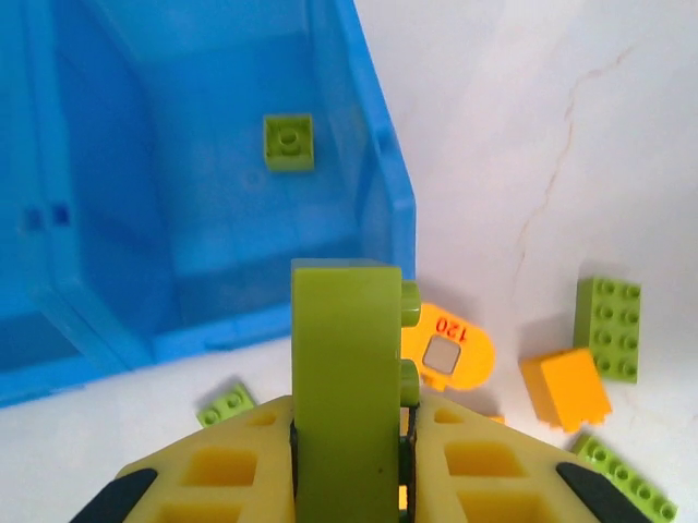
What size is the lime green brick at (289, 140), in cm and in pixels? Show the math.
Actual size ≈ 3.6 cm
Edges: (289, 116), (289, 170)
Size in pixels = 170 − 116 = 54 px
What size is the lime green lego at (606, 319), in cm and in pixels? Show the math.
Actual size ≈ 6.1 cm
Edges: (604, 376), (609, 279)
Size in pixels = √((609 − 604)² + (376 − 279)²) = 97 px
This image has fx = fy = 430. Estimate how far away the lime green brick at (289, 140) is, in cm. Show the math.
Distance = focal length × actual size ÷ size in pixels = 430 × 3.6 ÷ 54 = 28.7 cm
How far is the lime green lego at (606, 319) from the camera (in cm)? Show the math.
Distance = focal length × actual size ÷ size in pixels = 430 × 6.1 ÷ 97 = 27.0 cm
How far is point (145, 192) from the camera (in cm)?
26.3
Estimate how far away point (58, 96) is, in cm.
19.0
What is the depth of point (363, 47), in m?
0.20
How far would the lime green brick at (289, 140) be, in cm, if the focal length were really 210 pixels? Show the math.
Distance = focal length × actual size ÷ size in pixels = 210 × 3.6 ÷ 54 = 14.0 cm
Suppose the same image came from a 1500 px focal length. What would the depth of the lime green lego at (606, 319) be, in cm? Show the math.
Distance = focal length × actual size ÷ size in pixels = 1500 × 6.1 ÷ 97 = 94.3 cm
